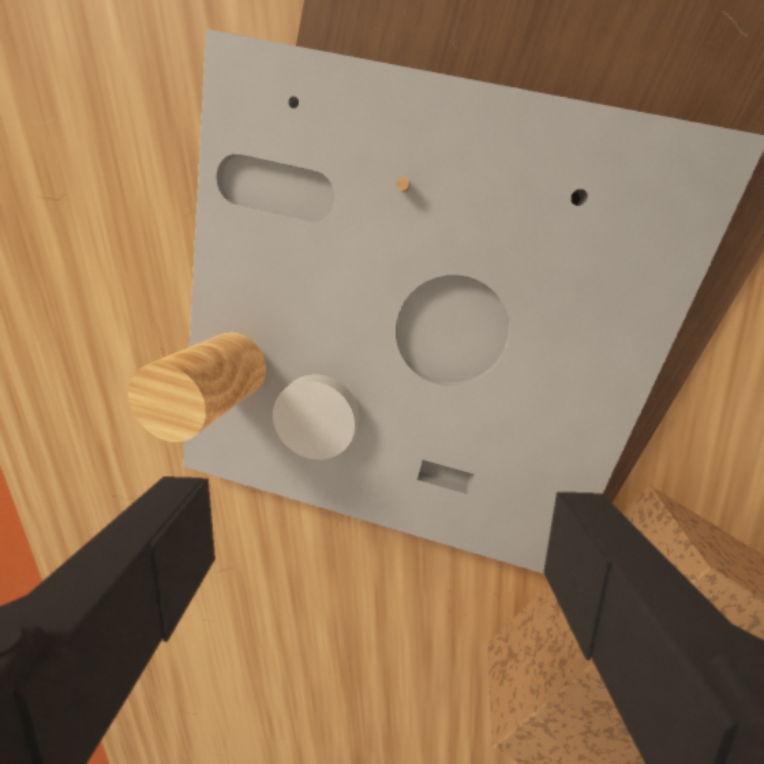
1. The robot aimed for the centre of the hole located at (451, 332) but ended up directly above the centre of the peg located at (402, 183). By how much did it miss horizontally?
~66 millimetres
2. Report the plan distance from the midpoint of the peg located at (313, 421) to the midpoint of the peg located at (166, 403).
~50 millimetres
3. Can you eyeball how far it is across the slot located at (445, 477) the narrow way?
~12 millimetres
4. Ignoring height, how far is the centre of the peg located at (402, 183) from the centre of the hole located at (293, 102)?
~57 millimetres
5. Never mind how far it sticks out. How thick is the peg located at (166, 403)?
~33 millimetres
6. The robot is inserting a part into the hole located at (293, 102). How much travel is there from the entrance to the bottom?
~6 millimetres
